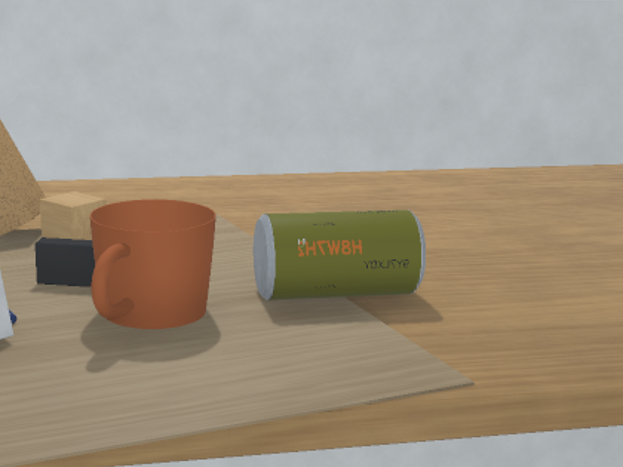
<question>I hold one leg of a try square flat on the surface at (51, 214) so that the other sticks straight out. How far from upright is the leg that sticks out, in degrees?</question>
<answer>approx. 90°</answer>
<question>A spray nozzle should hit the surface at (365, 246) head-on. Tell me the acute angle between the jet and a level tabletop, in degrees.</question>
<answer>approx. 26°</answer>
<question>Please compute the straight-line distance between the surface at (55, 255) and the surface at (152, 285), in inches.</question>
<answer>approx. 5.0 inches</answer>
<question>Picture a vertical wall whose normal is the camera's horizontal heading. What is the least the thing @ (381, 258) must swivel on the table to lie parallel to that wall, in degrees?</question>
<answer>approx. 14°</answer>
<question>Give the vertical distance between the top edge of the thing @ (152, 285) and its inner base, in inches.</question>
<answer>approx. 2.8 inches</answer>
